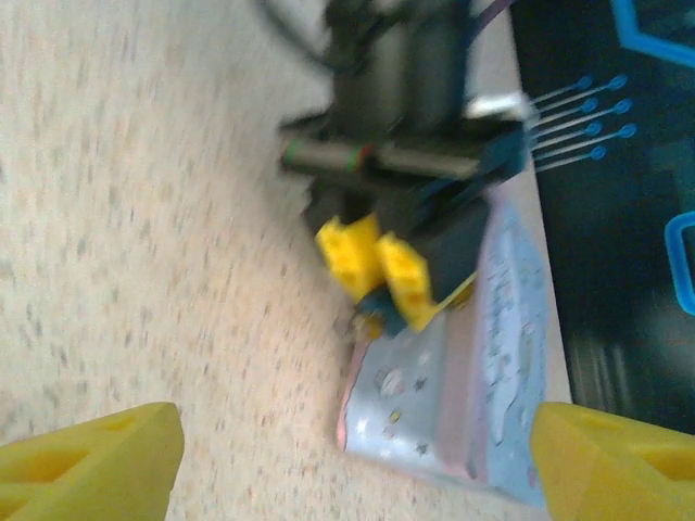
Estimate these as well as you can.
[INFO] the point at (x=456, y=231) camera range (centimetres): 17.2
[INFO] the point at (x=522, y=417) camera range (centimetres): 24.5
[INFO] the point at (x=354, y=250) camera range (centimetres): 19.5
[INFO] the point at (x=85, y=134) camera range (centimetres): 16.5
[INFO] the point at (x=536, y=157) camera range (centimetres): 67.0
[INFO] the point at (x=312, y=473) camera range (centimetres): 22.2
